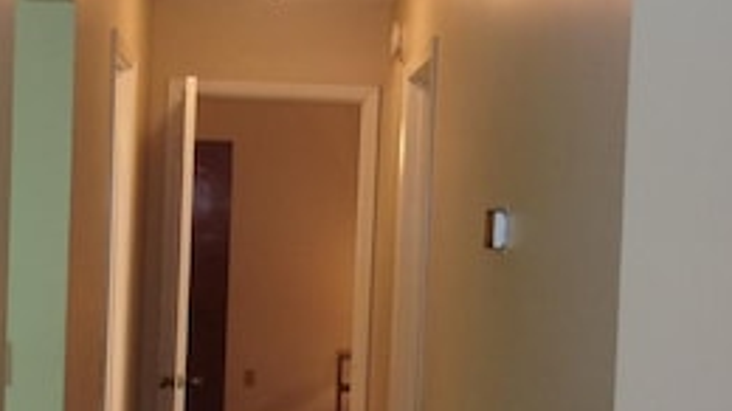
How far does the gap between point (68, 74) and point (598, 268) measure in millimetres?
1524

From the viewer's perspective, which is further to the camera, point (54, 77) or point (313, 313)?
point (313, 313)

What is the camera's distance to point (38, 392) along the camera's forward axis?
9.46ft

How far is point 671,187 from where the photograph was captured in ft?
5.62

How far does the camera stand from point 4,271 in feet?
7.29

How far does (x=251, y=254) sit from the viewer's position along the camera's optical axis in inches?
309

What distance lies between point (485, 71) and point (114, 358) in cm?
177

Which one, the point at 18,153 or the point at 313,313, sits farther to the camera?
the point at 313,313

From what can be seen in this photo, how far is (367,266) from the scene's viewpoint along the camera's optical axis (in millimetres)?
4840

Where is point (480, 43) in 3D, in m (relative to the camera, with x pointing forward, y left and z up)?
(2.86, -0.25, 0.36)

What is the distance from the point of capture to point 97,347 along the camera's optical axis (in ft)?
11.3

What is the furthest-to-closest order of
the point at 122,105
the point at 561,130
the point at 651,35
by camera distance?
the point at 122,105, the point at 561,130, the point at 651,35

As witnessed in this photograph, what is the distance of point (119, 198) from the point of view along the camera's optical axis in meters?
3.92

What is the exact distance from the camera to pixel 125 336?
13.8 ft

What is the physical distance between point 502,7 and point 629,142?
960 mm

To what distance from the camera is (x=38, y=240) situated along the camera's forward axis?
2.88 meters

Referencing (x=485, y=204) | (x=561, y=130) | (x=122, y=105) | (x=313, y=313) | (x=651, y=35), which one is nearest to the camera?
(x=651, y=35)

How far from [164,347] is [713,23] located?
3.29 metres

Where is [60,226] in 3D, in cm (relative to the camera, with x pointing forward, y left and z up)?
(289, 72, -5)

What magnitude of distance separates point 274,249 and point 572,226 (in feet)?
19.5

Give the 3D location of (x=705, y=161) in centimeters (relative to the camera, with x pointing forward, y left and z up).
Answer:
(172, -46, 6)

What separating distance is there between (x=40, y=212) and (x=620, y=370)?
1.62 m

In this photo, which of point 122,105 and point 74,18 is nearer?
point 74,18
